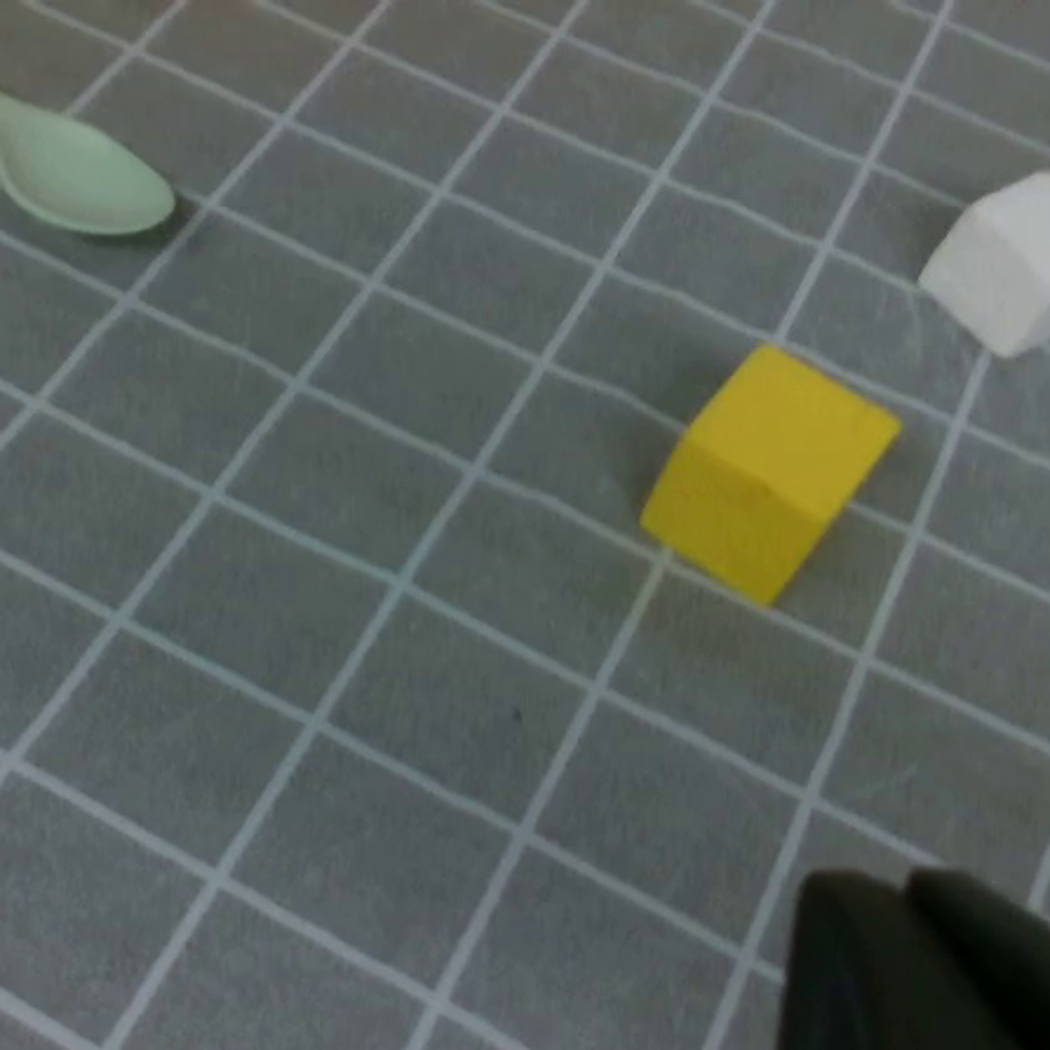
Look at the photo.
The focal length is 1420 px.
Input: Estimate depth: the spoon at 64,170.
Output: About 14.6 in.
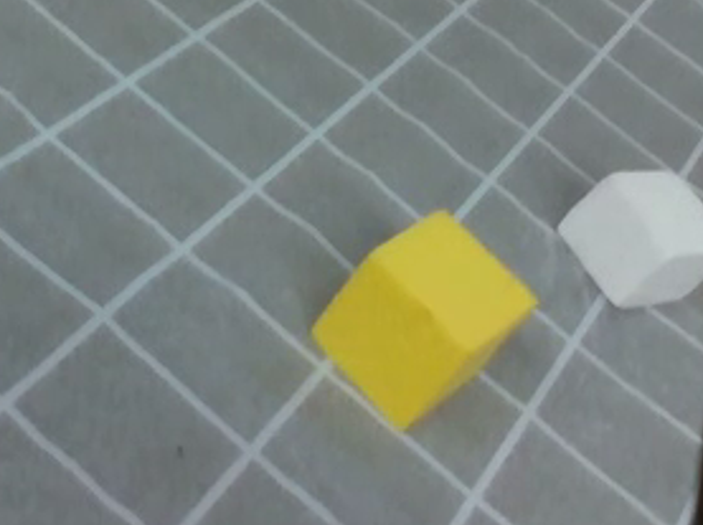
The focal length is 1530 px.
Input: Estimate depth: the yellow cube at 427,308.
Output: About 14.7 in.
